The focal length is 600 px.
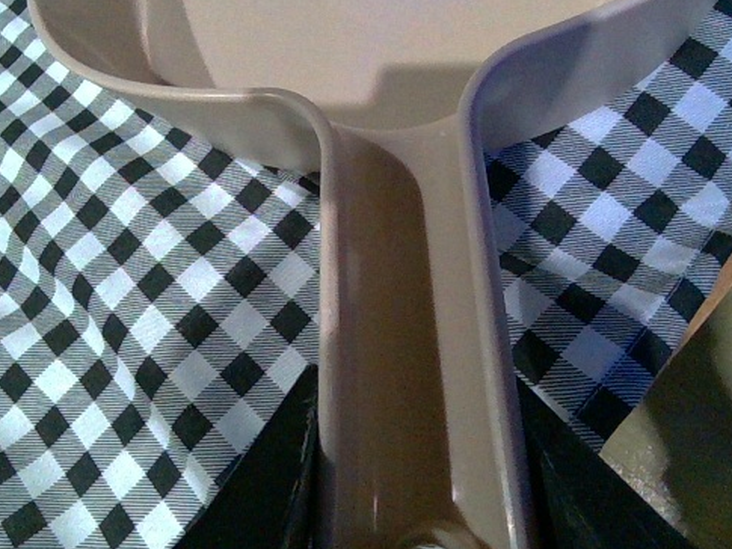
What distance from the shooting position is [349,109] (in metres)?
0.184

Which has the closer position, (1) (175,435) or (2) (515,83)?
(2) (515,83)

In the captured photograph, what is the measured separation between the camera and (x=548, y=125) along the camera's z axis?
0.535 ft

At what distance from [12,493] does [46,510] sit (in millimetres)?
13

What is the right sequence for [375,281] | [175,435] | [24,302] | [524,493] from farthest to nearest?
[24,302] → [175,435] → [375,281] → [524,493]

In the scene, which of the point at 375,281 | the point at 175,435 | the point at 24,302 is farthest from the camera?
the point at 24,302

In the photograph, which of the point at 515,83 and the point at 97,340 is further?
the point at 97,340

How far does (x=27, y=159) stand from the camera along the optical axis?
22.5 cm

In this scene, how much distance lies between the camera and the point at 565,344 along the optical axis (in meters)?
0.153

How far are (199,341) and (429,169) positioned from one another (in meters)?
0.099

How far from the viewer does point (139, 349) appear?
0.181m

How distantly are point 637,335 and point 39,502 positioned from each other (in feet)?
0.582

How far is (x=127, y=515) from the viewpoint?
0.565ft

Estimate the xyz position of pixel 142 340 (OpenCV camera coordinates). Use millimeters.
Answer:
(-68, 20, 181)

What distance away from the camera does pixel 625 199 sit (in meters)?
0.168

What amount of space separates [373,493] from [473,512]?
1.4cm

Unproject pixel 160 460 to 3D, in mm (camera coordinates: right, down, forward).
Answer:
(-60, 54, 175)

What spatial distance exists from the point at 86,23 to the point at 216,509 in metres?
0.169

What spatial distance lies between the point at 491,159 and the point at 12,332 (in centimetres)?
16.9

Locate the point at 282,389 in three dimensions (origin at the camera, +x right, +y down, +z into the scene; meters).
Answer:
(-0.024, 0.033, 0.172)

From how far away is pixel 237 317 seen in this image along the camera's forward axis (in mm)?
180

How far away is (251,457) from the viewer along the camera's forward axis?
0.075 metres
